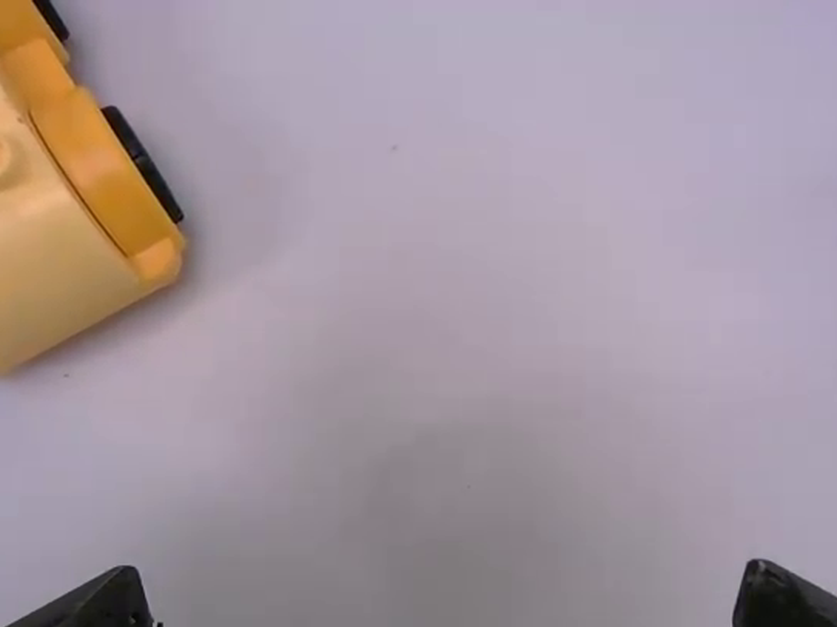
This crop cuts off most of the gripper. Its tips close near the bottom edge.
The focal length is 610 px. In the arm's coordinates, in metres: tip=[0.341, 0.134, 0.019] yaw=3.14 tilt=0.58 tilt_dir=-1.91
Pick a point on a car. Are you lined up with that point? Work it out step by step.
Car: pixel (36, 216)
Where the gripper would land: (395, 536)
Gap right in the picture: about -0.070 m
Gap up in the picture: about 0.065 m
Picture right, in the arm's axes = (cos(yaw), sin(yaw)) = (cos(3.14), sin(3.14)) = (-1.000, 0.002)
Picture up, in the arm's axes = (-sin(yaw), cos(yaw)) = (-0.002, -1.000)
Move = gap right * picture right + gap up * picture up = -0.070 * (-1.000, 0.002) + 0.065 * (-0.002, -1.000) = (0.070, -0.065) m
New position = tip + move = (0.341, 0.134) + (0.070, -0.065) = (0.411, 0.069) m
Length of the move = sqrt(0.070^2 + (-0.065)^2) = 0.096 m
Lined up (within 0.02 m)? 0.096 >= 0.02, so no
